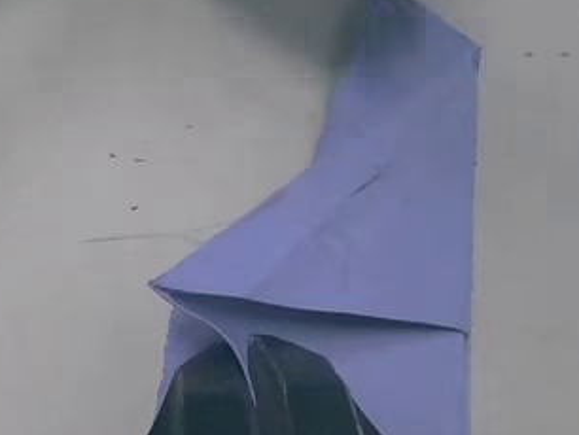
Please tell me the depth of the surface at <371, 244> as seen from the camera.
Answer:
Estimated at 12.1 cm.
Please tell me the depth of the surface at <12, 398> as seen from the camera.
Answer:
Estimated at 11.1 cm.
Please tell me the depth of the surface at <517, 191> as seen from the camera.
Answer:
Estimated at 13.9 cm.
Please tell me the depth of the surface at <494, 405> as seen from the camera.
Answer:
Estimated at 11.8 cm.
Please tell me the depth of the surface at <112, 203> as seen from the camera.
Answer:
Estimated at 13.2 cm.
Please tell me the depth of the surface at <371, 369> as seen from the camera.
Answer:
Estimated at 10.9 cm.
